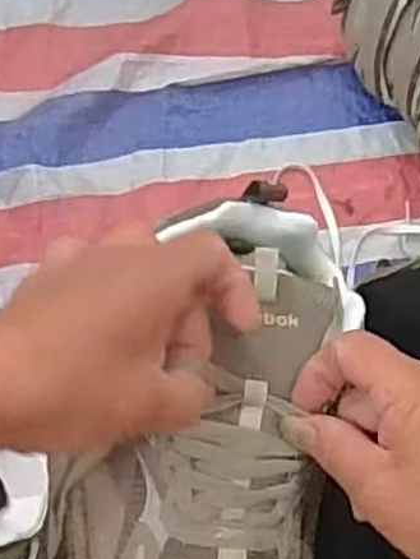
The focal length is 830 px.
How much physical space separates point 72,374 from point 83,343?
1.1 cm

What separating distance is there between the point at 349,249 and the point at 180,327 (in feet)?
1.75

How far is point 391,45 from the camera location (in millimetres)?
835

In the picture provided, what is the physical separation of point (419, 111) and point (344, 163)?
0.10 meters

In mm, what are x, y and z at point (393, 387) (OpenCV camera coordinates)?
(74, 44, 330)

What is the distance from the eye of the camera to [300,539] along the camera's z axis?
394 millimetres

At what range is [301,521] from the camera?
1.287 feet

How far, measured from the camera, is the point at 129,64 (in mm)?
891

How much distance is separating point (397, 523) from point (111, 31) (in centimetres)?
75.7

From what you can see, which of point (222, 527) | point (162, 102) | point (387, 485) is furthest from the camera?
point (162, 102)

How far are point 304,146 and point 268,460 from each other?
1.910 feet

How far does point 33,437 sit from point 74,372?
0.084 ft

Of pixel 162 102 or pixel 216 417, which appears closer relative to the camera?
pixel 216 417

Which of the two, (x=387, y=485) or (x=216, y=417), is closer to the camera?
(x=387, y=485)

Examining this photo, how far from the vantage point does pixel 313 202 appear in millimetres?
874

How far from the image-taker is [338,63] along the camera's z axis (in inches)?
36.17

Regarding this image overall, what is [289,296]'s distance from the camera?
1.259ft

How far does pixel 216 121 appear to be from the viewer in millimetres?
918

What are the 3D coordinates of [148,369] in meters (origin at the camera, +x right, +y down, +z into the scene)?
(-0.022, 0.033, 0.301)

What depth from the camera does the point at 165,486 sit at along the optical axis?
0.37m

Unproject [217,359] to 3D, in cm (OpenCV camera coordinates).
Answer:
(0.4, 3.6, 36.7)

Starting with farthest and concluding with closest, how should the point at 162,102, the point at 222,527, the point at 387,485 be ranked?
1. the point at 162,102
2. the point at 222,527
3. the point at 387,485
